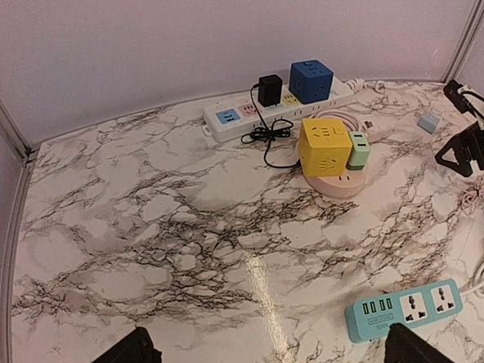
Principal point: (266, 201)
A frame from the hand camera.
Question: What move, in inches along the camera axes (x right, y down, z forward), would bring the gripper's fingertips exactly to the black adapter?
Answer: [0.2, -9.8, 13.6]

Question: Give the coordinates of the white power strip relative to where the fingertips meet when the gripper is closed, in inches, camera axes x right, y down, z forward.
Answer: [-2.4, -7.6, 14.0]

